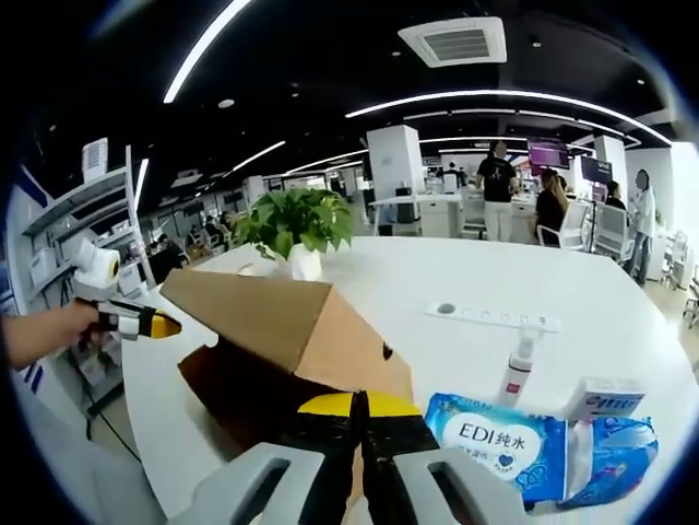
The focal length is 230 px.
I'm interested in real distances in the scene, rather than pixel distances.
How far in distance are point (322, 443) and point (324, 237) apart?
25.09 inches

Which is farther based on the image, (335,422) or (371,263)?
(371,263)

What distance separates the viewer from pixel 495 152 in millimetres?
2017

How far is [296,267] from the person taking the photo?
68.7 centimetres

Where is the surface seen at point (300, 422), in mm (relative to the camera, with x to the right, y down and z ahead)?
(-21, 51, 72)

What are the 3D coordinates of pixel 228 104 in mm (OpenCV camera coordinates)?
(-1806, -2459, 2103)

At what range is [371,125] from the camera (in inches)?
183.67

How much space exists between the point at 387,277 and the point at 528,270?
440 mm

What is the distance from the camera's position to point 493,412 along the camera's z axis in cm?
19.1

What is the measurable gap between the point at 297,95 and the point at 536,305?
3.714 meters

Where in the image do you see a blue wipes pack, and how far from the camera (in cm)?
[497, 438], 16.0 cm

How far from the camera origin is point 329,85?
256.3cm

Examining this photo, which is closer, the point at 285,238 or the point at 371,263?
the point at 285,238

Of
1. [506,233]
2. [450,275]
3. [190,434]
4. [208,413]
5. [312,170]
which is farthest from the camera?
[312,170]

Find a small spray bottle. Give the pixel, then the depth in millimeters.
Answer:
(517, 366), 186 millimeters

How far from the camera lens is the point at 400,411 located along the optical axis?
8.2cm

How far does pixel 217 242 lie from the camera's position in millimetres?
5247

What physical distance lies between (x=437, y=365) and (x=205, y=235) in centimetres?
646.5

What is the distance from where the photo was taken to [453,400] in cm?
22.0
